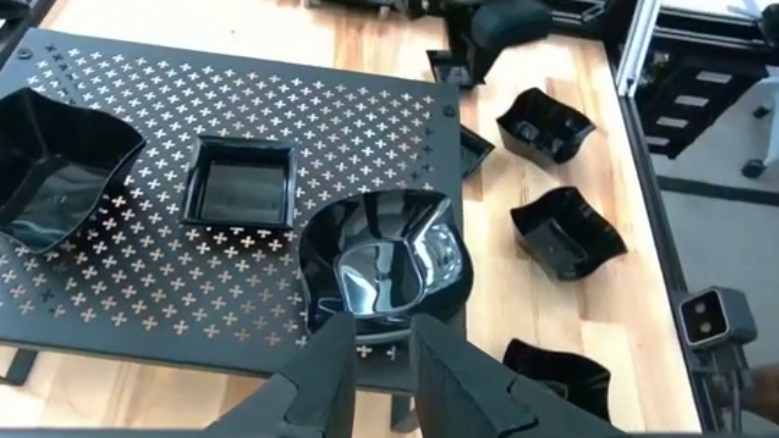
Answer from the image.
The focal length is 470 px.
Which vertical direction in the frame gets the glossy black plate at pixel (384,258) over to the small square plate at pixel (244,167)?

up

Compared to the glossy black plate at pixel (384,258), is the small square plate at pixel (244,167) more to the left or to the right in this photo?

left

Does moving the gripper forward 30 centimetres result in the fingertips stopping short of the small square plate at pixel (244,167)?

no

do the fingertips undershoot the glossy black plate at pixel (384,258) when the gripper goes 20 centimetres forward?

no

